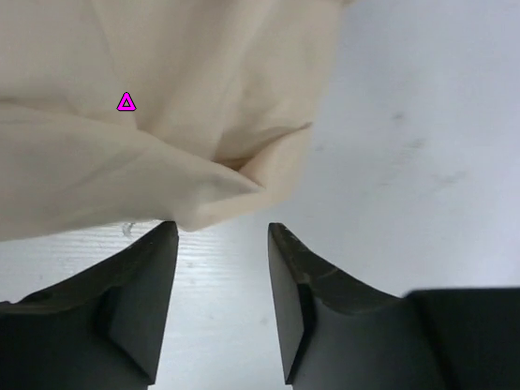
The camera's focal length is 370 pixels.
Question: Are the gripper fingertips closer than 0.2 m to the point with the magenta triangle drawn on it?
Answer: Yes

